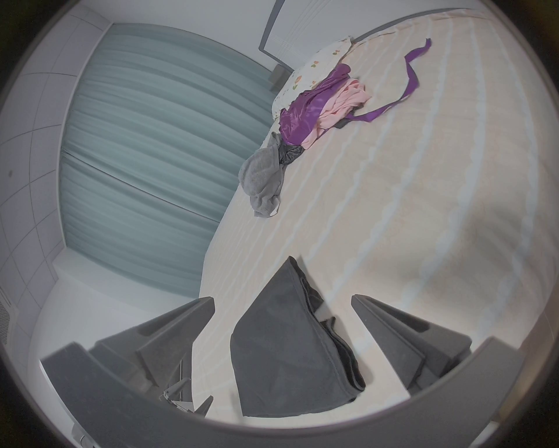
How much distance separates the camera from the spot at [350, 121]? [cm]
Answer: Approximately 28.4 centimetres.
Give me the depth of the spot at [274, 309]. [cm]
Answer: Approximately 25.2 centimetres.
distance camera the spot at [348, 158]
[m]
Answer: Approximately 0.253 metres.
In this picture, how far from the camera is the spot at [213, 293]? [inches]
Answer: Approximately 27.5 inches.
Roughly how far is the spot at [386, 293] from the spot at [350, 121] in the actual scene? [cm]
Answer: Approximately 34.6 centimetres.
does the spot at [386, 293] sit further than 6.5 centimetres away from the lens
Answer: Yes.
